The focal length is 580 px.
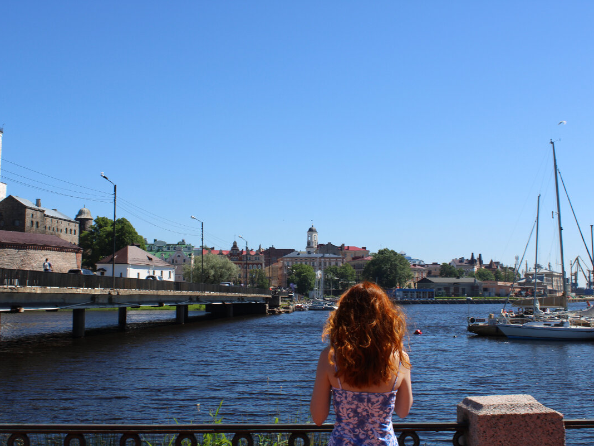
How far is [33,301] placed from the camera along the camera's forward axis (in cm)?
3300

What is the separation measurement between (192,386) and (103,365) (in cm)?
760

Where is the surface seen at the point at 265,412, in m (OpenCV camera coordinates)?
(-1.10, 6.65, 20.25)

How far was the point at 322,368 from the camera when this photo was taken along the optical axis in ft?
13.4

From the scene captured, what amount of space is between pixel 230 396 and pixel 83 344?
20781 mm

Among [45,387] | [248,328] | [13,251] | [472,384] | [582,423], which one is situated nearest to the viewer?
[582,423]

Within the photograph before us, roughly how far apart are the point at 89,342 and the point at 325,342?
1793 cm

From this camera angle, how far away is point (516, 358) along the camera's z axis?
126ft

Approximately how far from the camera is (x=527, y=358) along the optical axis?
3829cm

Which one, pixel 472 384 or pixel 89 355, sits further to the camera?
pixel 89 355

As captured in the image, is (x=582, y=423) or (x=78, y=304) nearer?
(x=582, y=423)

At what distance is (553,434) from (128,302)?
4494cm

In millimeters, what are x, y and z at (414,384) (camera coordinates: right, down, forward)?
(5416, 7464, 26689)

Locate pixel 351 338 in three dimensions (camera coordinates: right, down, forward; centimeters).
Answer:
(38, 80, 401)

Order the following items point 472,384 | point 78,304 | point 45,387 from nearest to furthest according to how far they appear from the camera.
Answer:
point 45,387 → point 472,384 → point 78,304

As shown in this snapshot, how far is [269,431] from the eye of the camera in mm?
5336

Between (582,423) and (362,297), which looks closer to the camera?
(362,297)

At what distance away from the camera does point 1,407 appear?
64.6ft

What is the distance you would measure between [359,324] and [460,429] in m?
2.13

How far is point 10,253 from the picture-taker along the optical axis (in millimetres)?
78531

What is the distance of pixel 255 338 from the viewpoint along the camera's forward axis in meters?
50.9

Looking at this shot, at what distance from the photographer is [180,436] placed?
5.32 m

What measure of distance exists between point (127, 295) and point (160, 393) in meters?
23.0
